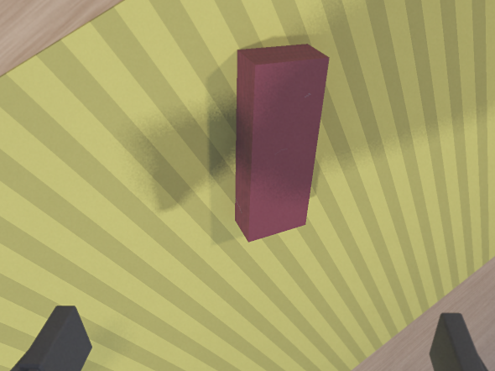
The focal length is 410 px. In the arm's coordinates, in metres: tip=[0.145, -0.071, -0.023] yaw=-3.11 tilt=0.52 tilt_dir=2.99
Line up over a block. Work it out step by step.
Block: at (277, 136)
Where the gripper would land: (185, 188)
Offset right in the image ~ 0.031 m
Offset up in the image ~ 0.021 m
Image right, in the arm's axes = (cos(yaw), sin(yaw)) = (cos(-3.11), sin(-3.11)) = (-1.000, -0.032)
Image up, in the arm's axes = (-sin(yaw), cos(yaw)) = (0.032, -1.000)
Move = offset right * image right + offset up * image up = 0.031 * (-1.000, -0.032) + 0.021 * (0.032, -1.000) = (-0.030, -0.022) m
New position = tip + move = (0.145, -0.071) + (-0.030, -0.022) = (0.115, -0.093) m
Length of the move = sqrt((-0.030)**2 + (-0.022)**2) = 0.037 m
Lined up before the move (within 0.02 m)? 0.037 >= 0.02, so no
